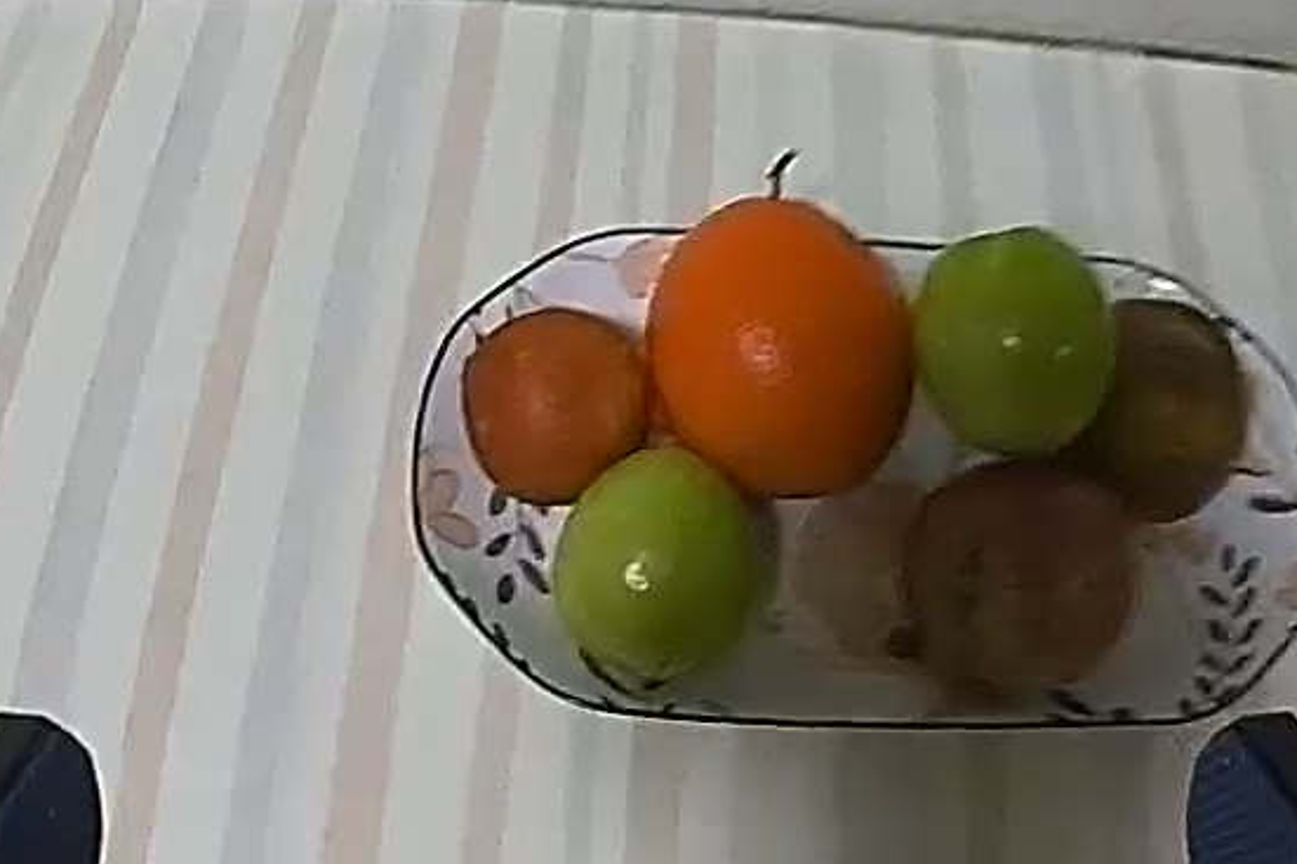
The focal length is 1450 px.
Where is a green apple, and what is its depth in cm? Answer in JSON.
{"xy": [1011, 316], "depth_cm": 36.6}
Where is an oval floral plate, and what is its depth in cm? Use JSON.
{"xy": [1234, 582], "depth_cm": 41.0}
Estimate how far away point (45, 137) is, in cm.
50.5
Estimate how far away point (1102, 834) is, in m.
0.380
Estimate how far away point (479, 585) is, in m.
0.393
